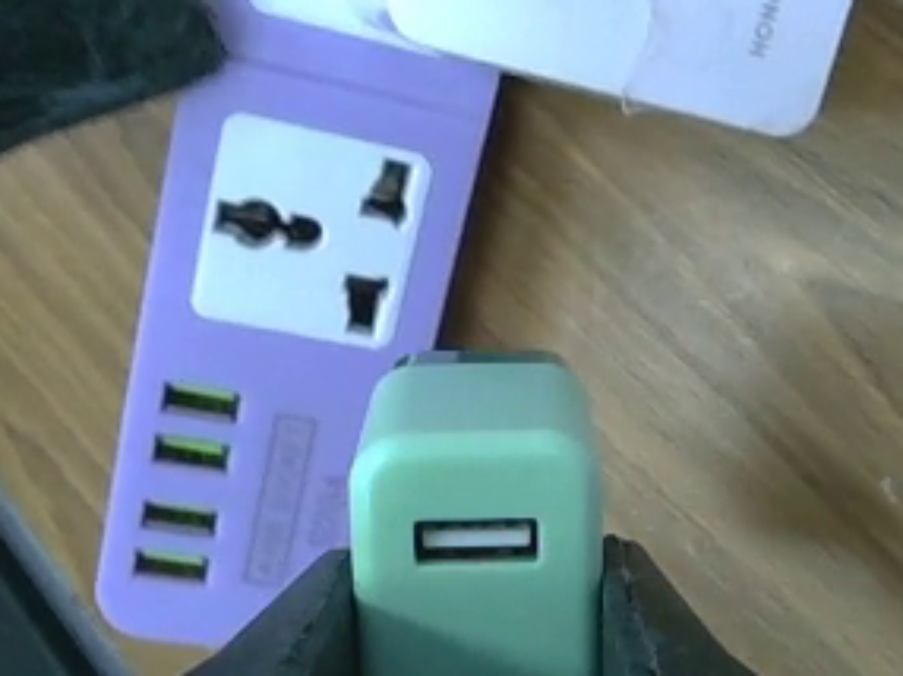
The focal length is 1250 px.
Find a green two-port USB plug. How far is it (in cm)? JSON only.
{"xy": [481, 608], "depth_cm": 12.7}
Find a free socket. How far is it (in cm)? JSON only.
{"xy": [301, 219], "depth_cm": 20.5}
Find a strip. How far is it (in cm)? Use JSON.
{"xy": [320, 121], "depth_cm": 19.8}
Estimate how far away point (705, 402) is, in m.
0.21
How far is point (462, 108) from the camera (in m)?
0.20
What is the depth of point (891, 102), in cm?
18.6
